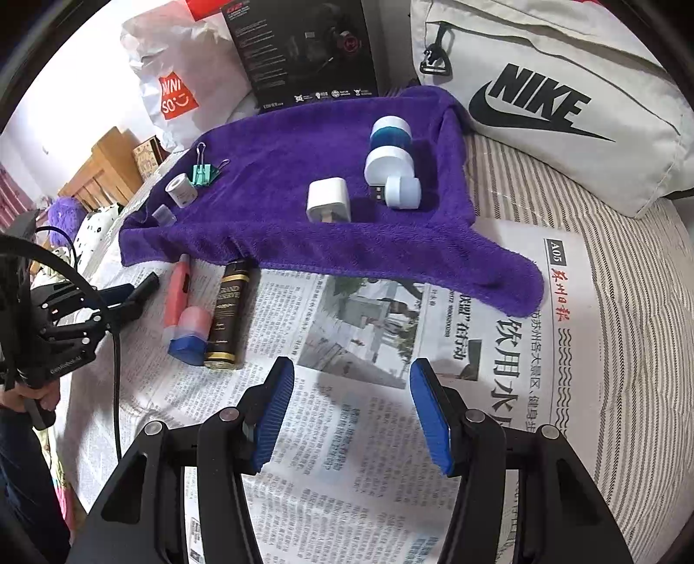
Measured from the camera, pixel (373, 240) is 132 mm away.
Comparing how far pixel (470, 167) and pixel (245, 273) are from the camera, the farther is pixel (470, 167).
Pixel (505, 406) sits 108 mm from the camera.
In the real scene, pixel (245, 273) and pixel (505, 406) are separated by 178 mm, point to point.
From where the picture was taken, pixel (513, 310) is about 127 mm away.
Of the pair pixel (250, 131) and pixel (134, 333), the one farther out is pixel (250, 131).
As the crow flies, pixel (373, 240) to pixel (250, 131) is 282 mm.
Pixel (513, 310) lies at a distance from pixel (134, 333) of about 288 mm.
